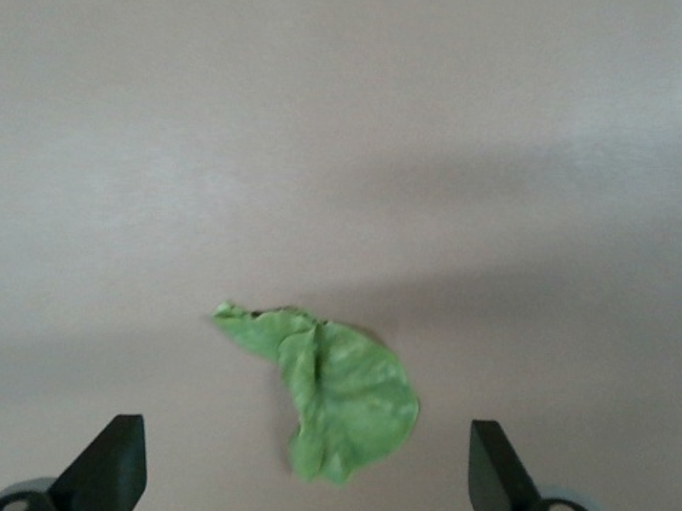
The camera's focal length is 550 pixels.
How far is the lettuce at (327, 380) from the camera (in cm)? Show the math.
Real size: about 12.0 cm
Edges: (288, 308), (372, 463)
Apparent size = sqrt((372 - 288)^2 + (463 - 308)^2) = 176 px
Depth = focal length * real size / apparent size = 550 * 12.0 / 176 = 37.5 cm
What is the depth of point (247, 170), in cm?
35.2
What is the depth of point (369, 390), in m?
0.358
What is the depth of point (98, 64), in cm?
34.3
